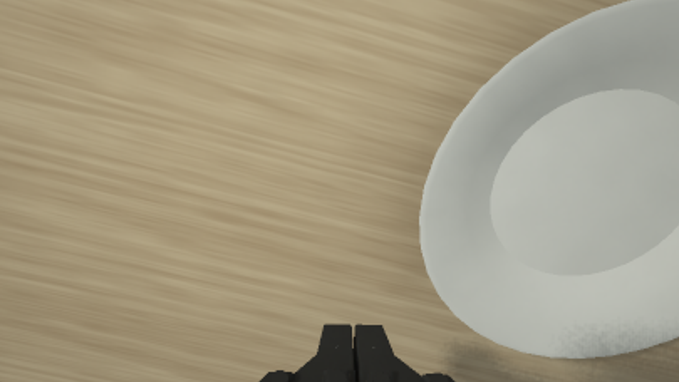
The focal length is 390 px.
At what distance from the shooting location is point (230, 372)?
0.785 feet

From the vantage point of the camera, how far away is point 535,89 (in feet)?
0.508

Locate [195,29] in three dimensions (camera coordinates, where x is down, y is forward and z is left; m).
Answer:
(-0.066, 0.151, 0.059)

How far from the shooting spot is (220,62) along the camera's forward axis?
158 millimetres

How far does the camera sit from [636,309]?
0.206 meters

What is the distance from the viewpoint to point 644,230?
196mm

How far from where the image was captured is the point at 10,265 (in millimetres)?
201

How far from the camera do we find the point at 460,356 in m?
0.237

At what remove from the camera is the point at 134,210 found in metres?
0.188

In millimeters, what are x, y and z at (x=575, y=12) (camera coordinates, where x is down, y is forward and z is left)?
(-71, 154, -93)

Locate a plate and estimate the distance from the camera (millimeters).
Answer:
[634,175], 183 millimeters

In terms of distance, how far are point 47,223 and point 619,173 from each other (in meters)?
0.272
